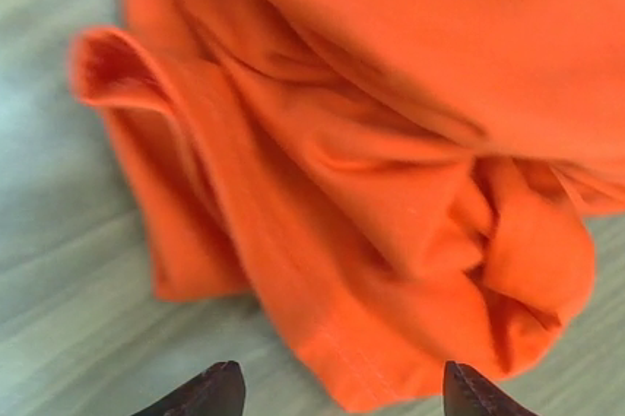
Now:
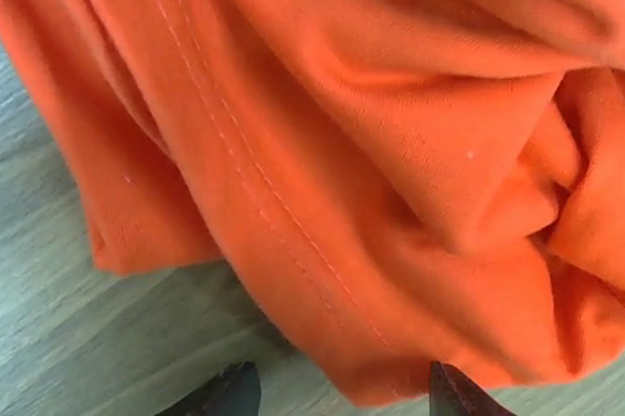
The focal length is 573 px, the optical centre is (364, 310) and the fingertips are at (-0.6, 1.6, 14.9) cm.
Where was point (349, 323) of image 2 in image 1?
[336, 339]
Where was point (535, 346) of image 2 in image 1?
[476, 353]
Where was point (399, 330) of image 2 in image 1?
[375, 346]
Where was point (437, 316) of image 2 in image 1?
[402, 333]
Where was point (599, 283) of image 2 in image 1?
[519, 305]
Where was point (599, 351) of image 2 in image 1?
[524, 356]
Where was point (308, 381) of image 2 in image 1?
[309, 391]
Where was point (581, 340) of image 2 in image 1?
[511, 349]
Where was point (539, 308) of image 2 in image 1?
[477, 325]
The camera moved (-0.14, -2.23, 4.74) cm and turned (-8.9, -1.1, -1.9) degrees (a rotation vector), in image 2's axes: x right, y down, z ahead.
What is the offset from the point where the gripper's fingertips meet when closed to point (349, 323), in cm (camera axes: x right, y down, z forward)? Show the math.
Match in image 1: (336, 339)
Lens distortion: small
With the camera's turn undone = (336, 339) rotated by (8.9, 1.1, 1.9) degrees = (347, 249)
Disparity in y = 249 - 323 = -74 px
Pixels from centre = 249 - 310 = -61 px
Depth = (focal length * move down - pixels from centre * move ahead) / disparity = (573 * (-2.23) - (-61) * 4.74) / (-74) = (-1277.79 - (-289.14)) / (-74) = -988.65 / (-74) = 13.4 cm
Right of the camera = (x - centre x) * depth / focal length = (349 - 364) * 13.4 / 573 = -0.4 cm
Down from the camera = (y - centre y) * depth / focal length = (323 - 310) * 13.4 / 573 = 0.3 cm
Offset = (right, down, depth) - fingertips = (-0.4, 0.3, 13.4) - (-0.6, 1.6, 14.9) = (0.2, -1.3, -1.5) cm
Between the fingers? no
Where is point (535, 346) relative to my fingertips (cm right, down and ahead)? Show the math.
Match in image 1: (476, 353)
Lens distortion: small
With the camera's turn undone = (476, 353) rotated by (8.9, 1.1, 1.9) degrees = (487, 268)
Disparity in y = 268 - 346 = -78 px
Pixels from centre = 268 - 310 = -42 px
Depth = (focal length * move down - pixels from centre * move ahead) / disparity = (573 * (-2.23) - (-42) * 4.74) / (-78) = (-1277.79 - (-199.08)) / (-78) = -1078.71 / (-78) = 13.8 cm
Right of the camera = (x - centre x) * depth / focal length = (535 - 364) * 13.8 / 573 = 4.1 cm
Down from the camera = (y - centre y) * depth / focal length = (346 - 310) * 13.8 / 573 = 0.9 cm
Offset = (right, down, depth) - fingertips = (4.1, 0.9, 13.8) - (-0.6, 1.6, 14.9) = (4.7, -0.7, -1.1) cm
Between the fingers? maybe
